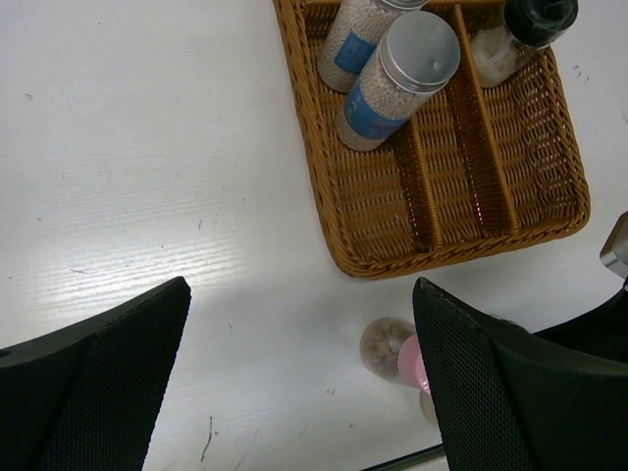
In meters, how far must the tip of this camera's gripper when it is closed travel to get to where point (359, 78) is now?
0.240

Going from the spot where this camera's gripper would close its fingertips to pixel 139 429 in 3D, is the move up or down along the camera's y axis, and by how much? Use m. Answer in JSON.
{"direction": "down", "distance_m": 0.037}

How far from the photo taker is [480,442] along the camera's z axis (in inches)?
3.36

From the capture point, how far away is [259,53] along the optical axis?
40.9 centimetres

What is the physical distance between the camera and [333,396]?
38.8 centimetres

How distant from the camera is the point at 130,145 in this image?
369 mm

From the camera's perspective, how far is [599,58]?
1.706ft

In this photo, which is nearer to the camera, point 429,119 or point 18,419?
point 18,419

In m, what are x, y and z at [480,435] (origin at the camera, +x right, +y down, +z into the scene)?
(0.037, 0.044, 0.085)

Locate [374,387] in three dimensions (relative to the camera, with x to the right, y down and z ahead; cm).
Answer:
(6.3, 15.4, 39.9)

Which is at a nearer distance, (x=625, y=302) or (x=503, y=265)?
(x=625, y=302)

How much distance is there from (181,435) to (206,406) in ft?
0.107

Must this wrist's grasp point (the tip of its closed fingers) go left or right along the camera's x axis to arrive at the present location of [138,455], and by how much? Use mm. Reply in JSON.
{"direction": "left", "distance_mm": 43}

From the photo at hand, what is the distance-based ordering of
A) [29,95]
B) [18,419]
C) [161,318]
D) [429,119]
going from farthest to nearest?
[429,119]
[29,95]
[161,318]
[18,419]

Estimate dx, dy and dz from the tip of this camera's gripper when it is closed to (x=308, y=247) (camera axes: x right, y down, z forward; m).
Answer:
(0.000, -0.008, 0.249)

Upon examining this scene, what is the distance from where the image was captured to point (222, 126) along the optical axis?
1.283ft

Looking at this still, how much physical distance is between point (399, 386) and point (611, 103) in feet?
1.556

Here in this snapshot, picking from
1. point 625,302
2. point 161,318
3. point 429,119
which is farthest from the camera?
point 429,119

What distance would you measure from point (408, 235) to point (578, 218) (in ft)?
0.588

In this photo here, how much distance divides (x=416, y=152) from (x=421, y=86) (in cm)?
10.8

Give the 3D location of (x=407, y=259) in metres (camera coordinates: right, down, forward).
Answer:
(0.087, 0.019, 0.357)

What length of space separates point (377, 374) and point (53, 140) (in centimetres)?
38.7

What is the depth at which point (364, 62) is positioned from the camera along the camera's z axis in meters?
0.357

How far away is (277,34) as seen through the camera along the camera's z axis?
41.6 cm

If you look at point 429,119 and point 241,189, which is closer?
point 241,189

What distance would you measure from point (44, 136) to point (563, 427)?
0.429 meters

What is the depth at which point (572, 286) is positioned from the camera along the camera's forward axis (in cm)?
47.0
